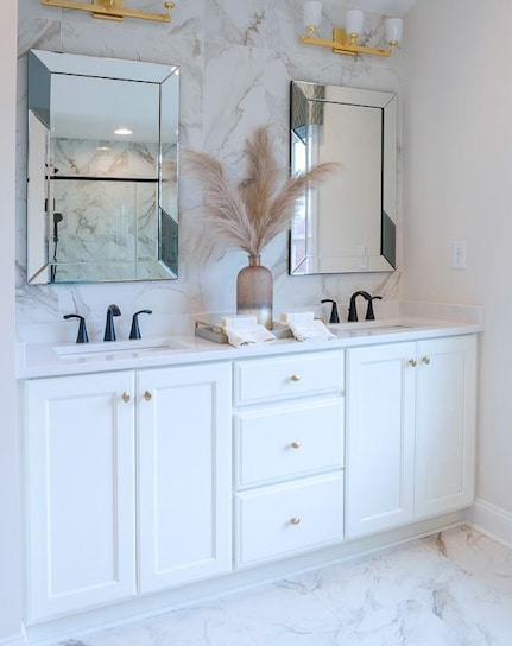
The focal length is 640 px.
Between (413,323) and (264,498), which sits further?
(413,323)

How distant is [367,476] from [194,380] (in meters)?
0.83

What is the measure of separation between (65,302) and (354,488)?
1289 mm

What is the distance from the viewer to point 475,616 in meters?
2.06

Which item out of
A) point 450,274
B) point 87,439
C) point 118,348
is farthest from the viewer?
point 450,274

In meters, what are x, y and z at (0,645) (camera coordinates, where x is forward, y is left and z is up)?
(1.79, 0.70, -0.89)

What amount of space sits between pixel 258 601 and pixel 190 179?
1.60 m

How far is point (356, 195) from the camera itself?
294 centimetres

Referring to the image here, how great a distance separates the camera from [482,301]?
2.67 meters

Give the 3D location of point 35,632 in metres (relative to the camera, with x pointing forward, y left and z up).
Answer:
(1.96, 0.67, -0.94)

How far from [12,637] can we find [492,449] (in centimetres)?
192

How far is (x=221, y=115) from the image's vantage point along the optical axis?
2.64m

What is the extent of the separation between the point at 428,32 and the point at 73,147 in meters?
1.68

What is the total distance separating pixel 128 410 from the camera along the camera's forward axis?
1976 millimetres

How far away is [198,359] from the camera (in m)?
2.07

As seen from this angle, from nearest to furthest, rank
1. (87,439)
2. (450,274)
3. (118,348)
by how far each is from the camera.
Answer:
(87,439), (118,348), (450,274)

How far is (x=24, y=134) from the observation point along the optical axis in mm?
2304

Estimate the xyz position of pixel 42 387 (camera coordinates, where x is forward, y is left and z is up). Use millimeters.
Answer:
(1854, 611, -185)

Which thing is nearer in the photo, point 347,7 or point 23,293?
point 23,293

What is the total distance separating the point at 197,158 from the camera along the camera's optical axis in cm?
245

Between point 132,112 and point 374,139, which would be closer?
point 132,112

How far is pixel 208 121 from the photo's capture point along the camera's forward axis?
103 inches

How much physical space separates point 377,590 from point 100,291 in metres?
1.49
